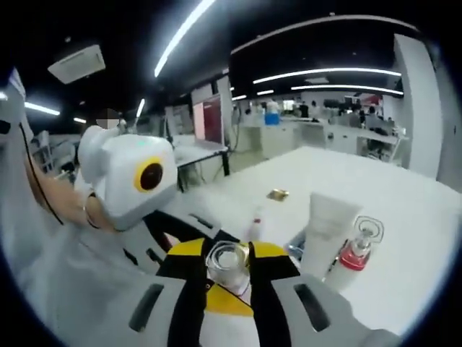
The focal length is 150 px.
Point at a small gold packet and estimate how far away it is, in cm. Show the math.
Position in the image: (277, 194)
Edge pixels: (269, 192), (287, 197)
Apparent size = sqrt((287 - 269)^2 + (197 - 192)^2) = 19 px
Actual size ≈ 6.5 cm
Distance = focal length * actual size / apparent size = 150 * 6.5 / 19 = 51.3 cm
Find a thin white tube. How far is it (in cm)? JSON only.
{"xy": [255, 223], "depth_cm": 34.9}
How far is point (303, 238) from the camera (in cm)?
30.2
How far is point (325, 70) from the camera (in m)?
2.898
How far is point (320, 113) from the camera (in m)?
3.745
